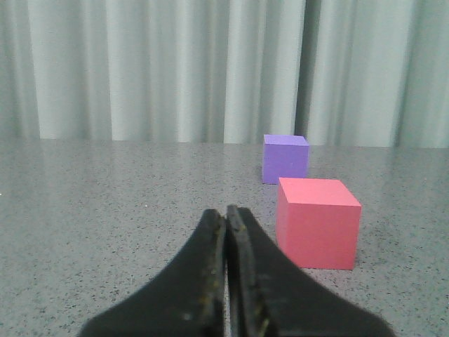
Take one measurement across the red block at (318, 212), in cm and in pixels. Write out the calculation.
Physical size: about 8.2 cm
Opposite edges: (315, 268), (320, 179)
Size in pixels = sqrt((320 - 315)^2 + (268 - 179)^2) = 89 px
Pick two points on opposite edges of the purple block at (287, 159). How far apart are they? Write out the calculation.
Physical size: about 6.3 cm
Opposite edges: (262, 159), (308, 159)
Size in pixels = 308 - 262 = 46 px
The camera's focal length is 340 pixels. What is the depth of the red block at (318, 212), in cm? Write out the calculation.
Distance = focal length * physical size / size in pixels = 340 * 8.2 / 89 = 31.3 cm
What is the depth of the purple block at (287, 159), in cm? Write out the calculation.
Distance = focal length * physical size / size in pixels = 340 * 6.3 / 46 = 46.6 cm
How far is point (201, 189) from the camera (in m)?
0.464
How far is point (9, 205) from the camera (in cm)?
40.2
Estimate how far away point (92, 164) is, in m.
0.557
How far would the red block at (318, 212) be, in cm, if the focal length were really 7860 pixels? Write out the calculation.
Distance = focal length * physical size / size in pixels = 7860 * 8.2 / 89 = 724.2 cm
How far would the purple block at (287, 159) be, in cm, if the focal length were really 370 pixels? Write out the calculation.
Distance = focal length * physical size / size in pixels = 370 * 6.3 / 46 = 50.7 cm
